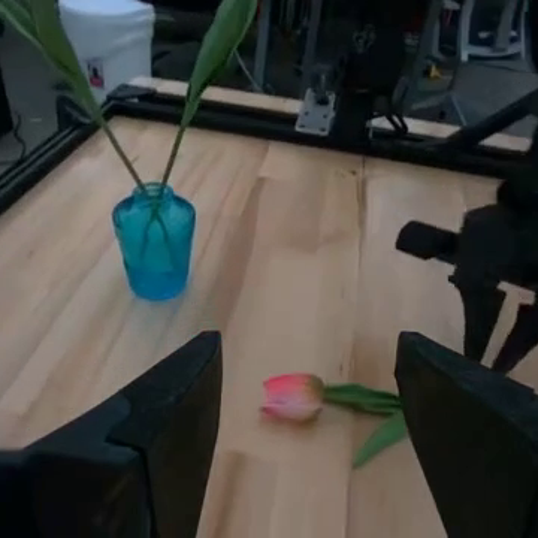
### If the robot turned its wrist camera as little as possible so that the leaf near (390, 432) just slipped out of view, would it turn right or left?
left

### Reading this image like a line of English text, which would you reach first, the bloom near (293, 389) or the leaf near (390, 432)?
the bloom

